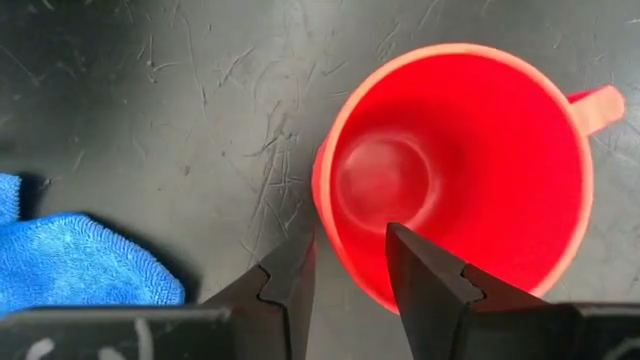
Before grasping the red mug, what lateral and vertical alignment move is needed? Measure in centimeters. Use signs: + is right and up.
(5.2, 1.5)
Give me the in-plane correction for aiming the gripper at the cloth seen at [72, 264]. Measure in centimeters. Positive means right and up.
(-14.0, -4.1)
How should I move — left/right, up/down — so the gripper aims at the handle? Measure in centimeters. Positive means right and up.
(8.8, 4.3)
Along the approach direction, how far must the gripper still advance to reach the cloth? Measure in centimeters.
4.4
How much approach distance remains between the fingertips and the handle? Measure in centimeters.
2.2
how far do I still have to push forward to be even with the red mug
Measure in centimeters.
5.2
